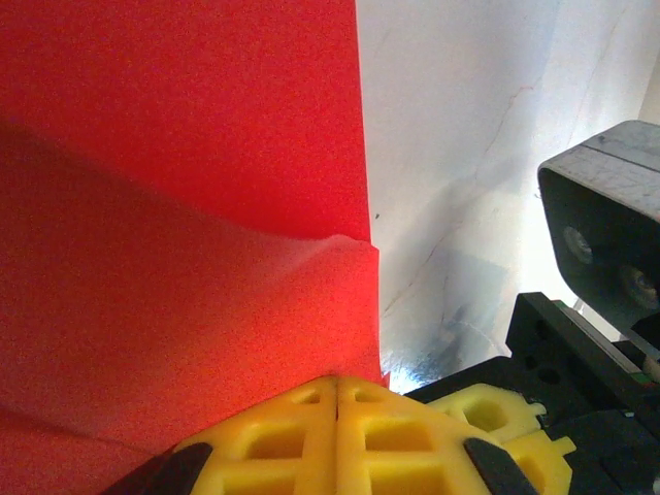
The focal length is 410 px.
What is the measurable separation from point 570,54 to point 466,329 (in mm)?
124

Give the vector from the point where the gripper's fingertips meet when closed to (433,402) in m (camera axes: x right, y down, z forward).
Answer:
(0.028, 0.010, 0.022)

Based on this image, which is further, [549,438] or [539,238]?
[539,238]

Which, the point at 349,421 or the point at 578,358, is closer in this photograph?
the point at 349,421

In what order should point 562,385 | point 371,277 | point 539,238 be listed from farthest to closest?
point 539,238 → point 562,385 → point 371,277

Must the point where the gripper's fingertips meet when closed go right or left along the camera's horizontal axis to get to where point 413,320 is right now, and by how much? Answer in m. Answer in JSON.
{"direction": "right", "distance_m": 0.023}

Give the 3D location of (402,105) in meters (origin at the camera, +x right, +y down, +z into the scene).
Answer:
(0.015, -0.030, 0.085)

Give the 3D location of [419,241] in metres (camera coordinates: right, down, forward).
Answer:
(0.024, -0.001, 0.110)

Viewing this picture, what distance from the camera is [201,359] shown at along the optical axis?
62 mm

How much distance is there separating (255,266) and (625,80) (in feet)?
1.178

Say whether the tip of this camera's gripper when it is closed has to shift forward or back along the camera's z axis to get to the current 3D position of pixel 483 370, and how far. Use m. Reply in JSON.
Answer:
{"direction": "forward", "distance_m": 0.027}

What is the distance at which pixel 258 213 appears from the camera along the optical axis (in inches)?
2.45

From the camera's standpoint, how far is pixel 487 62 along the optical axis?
0.361ft

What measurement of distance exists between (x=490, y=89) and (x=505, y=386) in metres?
0.086

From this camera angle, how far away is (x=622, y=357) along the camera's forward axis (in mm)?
118

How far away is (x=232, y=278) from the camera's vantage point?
0.203 feet

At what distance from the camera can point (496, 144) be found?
133 mm

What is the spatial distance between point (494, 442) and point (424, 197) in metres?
0.060

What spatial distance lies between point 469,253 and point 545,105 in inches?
2.86

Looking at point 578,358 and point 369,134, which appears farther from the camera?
point 578,358

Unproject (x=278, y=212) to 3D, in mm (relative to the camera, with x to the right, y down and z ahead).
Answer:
(-8, -5, 65)

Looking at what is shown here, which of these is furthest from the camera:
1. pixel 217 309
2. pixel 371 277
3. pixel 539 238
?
pixel 539 238

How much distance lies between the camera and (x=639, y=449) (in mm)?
92

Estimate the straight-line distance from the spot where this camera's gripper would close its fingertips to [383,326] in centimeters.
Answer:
2.4

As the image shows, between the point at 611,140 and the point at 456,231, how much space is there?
0.050 m

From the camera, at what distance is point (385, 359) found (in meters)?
0.116

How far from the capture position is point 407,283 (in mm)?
112
